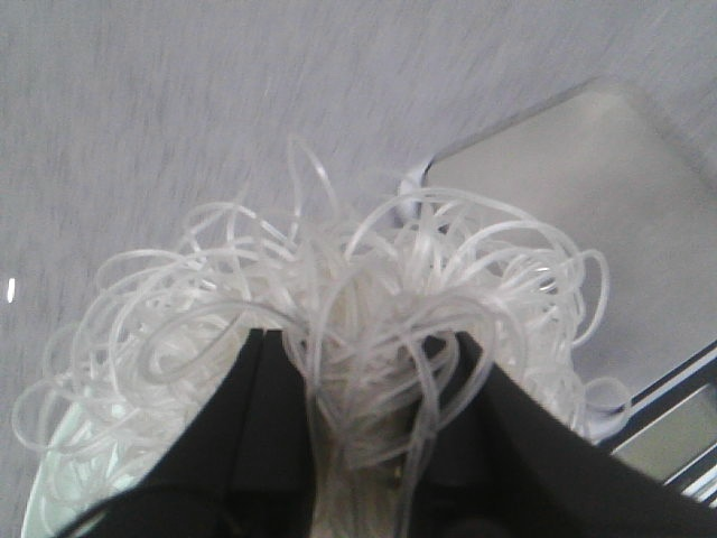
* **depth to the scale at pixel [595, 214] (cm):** 26.8
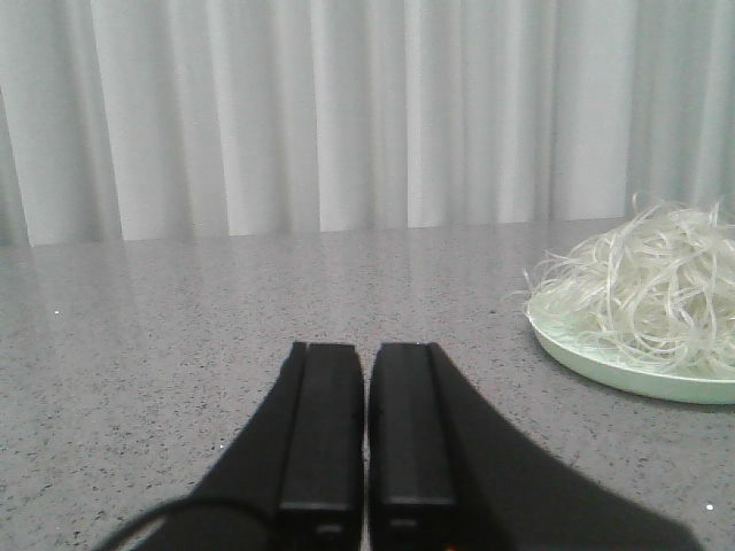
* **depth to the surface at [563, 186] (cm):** 81.3
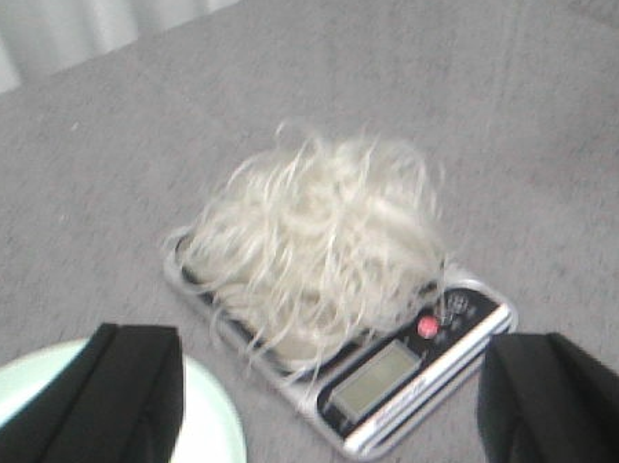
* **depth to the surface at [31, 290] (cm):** 48.0
